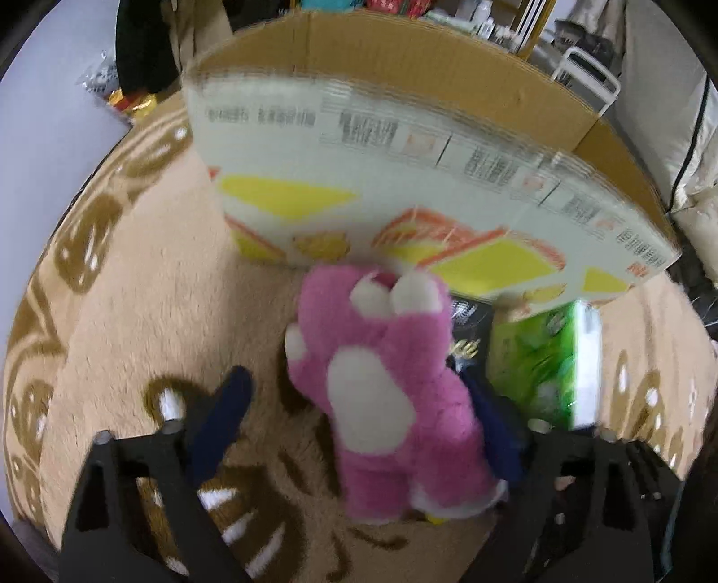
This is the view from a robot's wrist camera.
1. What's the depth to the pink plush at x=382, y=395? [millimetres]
approximately 88 millimetres
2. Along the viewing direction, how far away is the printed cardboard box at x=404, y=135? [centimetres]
approximately 6.6 centimetres
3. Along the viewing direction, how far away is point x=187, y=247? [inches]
approximately 6.0 inches
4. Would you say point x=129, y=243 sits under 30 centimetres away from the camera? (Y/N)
Y
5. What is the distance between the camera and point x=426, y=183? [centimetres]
approximately 8.2 centimetres
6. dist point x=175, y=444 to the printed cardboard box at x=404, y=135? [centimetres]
approximately 11.1 centimetres
